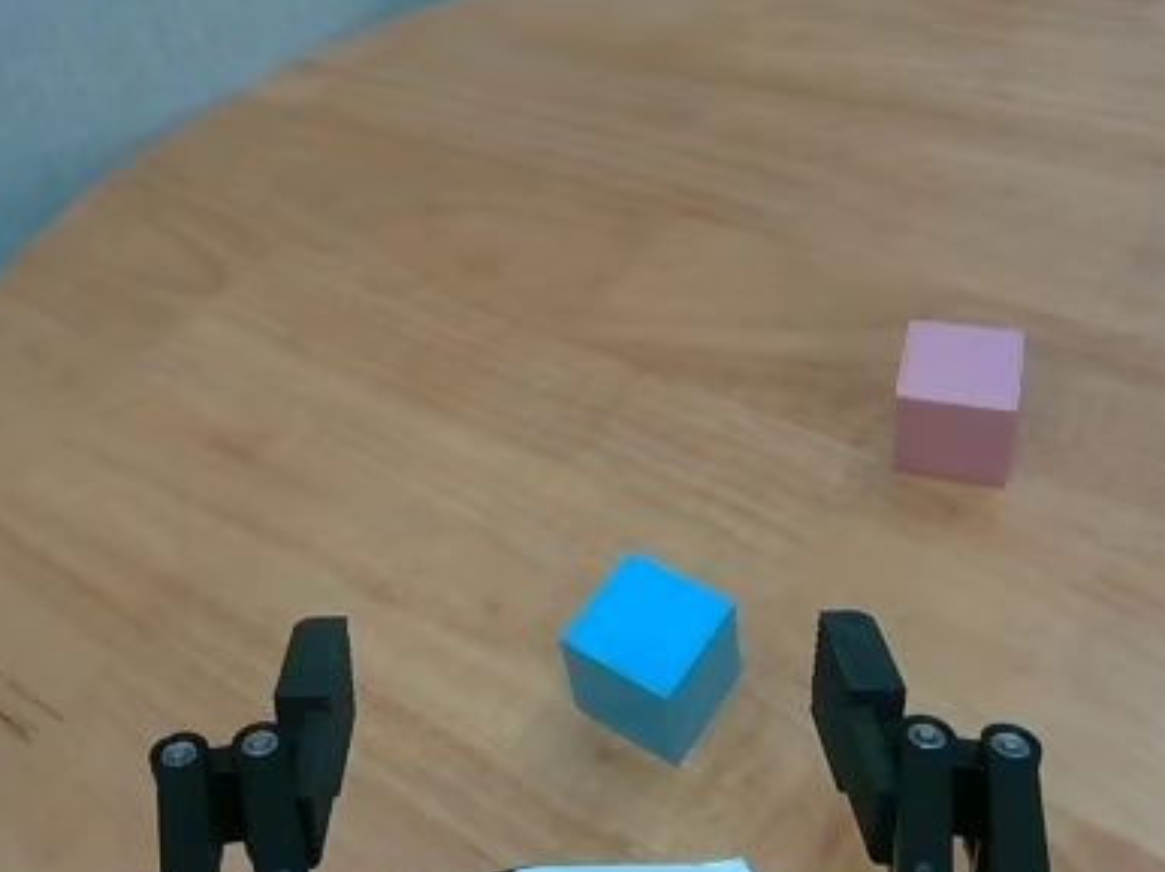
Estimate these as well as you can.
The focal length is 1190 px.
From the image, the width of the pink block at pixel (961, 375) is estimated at 1 inch.
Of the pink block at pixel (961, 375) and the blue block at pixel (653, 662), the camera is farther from the pink block.
